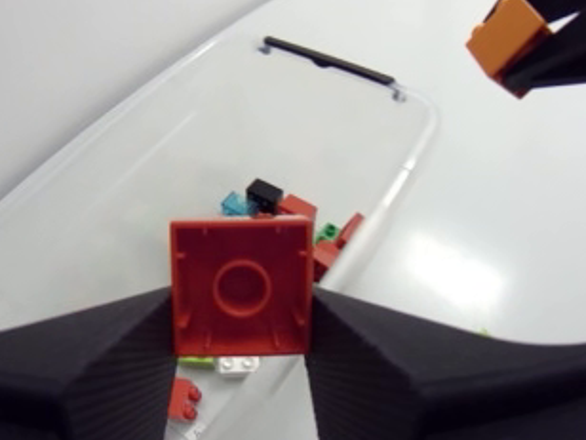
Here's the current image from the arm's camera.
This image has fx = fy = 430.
How wide is the red brick from the gripper's point of view? A rough figure will do. Reply in plain English.

I'd put it at 30 mm.

Between the red brick and the container, what's closest to the camera? Reply in plain English.

The red brick sits closer.

